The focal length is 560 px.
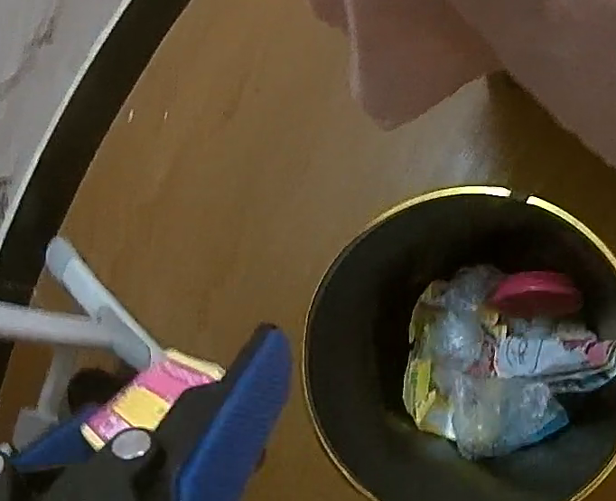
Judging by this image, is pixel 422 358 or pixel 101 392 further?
pixel 101 392

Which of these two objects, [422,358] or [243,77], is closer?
[422,358]

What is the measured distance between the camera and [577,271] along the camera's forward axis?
392 millimetres

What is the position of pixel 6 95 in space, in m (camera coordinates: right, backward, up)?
(-0.500, -0.773, 0.219)

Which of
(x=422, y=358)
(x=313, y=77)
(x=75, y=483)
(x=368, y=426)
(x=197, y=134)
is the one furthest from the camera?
(x=197, y=134)

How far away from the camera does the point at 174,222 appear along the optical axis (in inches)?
32.10

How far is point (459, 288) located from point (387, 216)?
0.13m

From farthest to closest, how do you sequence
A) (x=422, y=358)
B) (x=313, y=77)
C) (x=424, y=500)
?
(x=313, y=77) > (x=422, y=358) > (x=424, y=500)

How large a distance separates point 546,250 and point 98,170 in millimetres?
780

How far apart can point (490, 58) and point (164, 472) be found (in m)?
0.37

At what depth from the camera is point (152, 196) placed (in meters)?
0.85

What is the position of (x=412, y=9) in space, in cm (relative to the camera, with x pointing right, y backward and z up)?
(5.7, -30.4, 14.2)

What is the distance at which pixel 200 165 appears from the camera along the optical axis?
2.670 feet

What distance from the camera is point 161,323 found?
795 mm

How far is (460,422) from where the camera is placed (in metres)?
0.51

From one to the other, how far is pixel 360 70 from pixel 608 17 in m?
0.21

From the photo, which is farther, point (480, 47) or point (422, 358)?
point (422, 358)

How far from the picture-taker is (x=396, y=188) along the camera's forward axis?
0.66m

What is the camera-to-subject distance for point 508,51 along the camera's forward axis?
301mm

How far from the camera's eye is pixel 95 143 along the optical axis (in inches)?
36.82

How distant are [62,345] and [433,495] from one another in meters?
0.51

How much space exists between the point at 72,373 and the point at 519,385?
0.67 m

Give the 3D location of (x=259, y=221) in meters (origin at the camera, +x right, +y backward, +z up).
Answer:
(-0.065, -0.743, 0.038)
